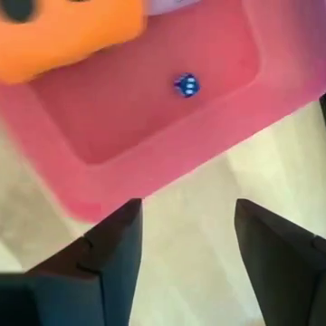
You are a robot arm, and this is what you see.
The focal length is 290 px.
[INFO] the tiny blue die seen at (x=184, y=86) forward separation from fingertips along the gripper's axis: 5.2 inches
